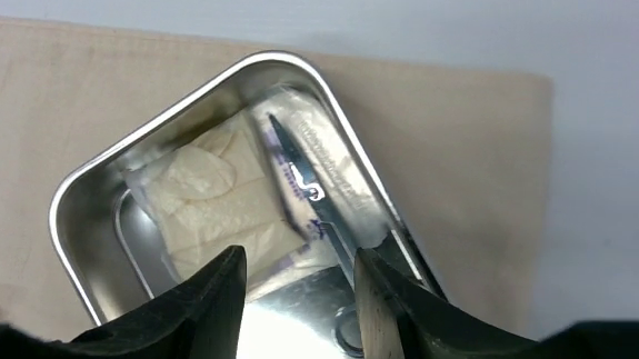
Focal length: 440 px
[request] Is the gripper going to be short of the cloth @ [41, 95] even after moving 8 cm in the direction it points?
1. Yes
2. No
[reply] 1. Yes
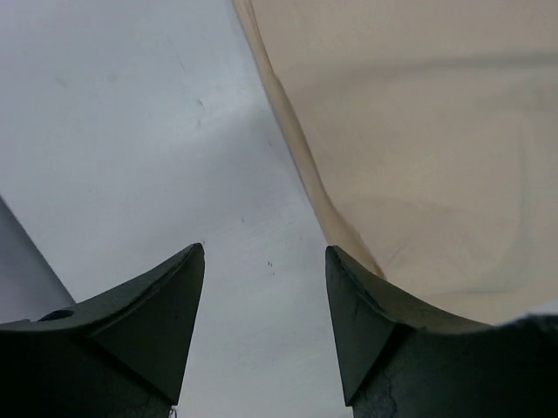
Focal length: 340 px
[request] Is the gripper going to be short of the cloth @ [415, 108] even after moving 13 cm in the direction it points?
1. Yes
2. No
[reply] 1. Yes
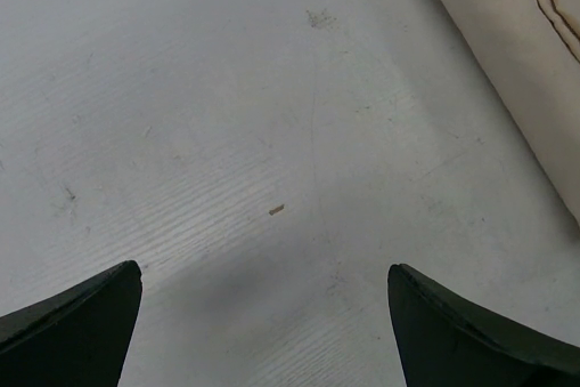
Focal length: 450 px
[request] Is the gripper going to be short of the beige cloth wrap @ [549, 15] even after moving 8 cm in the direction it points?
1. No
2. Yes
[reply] 2. Yes
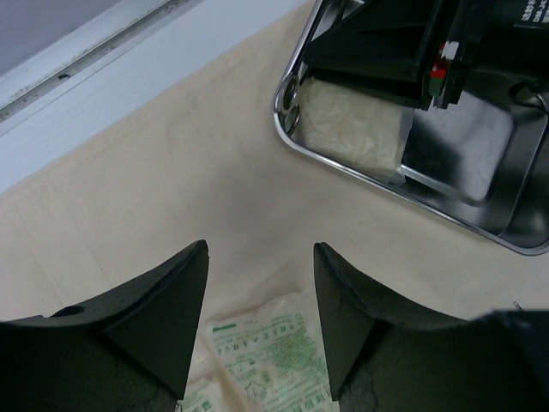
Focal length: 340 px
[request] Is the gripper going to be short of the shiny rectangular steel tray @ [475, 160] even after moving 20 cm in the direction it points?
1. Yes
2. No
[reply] 2. No
